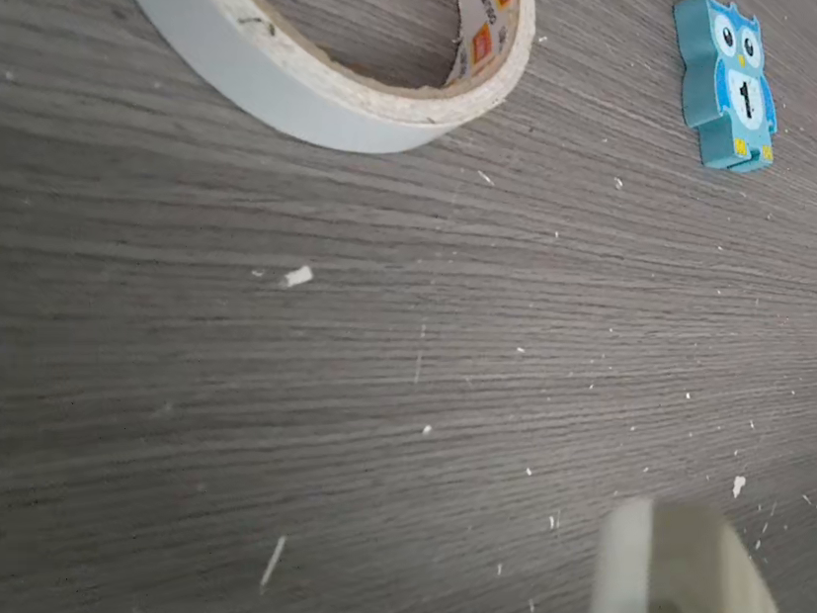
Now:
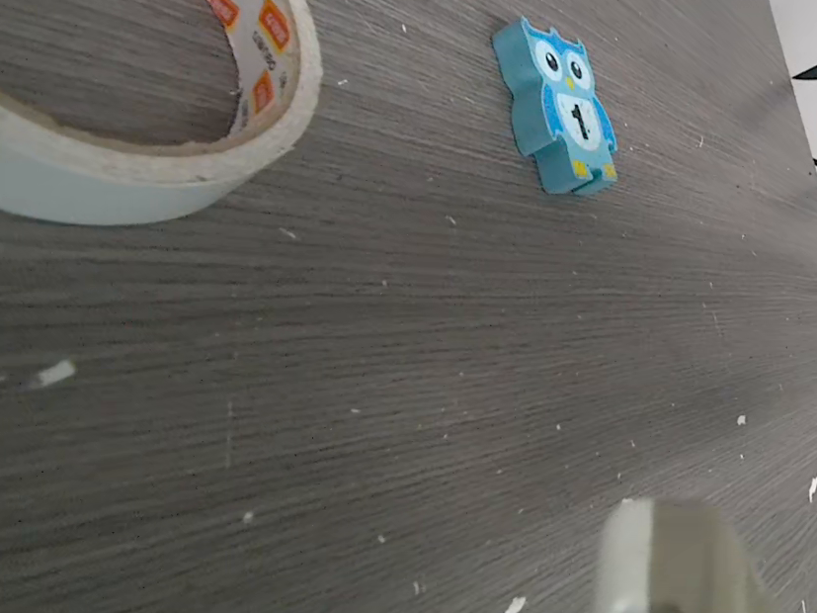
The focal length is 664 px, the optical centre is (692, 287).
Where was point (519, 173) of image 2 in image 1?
[682, 143]
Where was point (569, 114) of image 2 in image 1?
[737, 91]
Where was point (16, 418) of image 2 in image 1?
[268, 311]
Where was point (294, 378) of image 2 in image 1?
[475, 311]
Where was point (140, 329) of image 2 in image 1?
[363, 248]
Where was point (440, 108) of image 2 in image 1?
[620, 72]
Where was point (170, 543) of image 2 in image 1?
[367, 440]
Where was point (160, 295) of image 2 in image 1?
[380, 219]
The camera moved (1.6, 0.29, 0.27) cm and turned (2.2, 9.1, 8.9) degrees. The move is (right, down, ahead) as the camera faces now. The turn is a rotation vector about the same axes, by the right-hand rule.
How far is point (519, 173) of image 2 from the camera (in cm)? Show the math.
Same point in image 1: (682, 143)
Lens distortion: small, but non-square pixels can throw off triangulation
Depth ≈ 28.3 cm
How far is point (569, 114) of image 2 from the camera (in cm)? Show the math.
Same point in image 1: (737, 91)
Lens distortion: small, but non-square pixels can throw off triangulation
Depth ≈ 29.8 cm
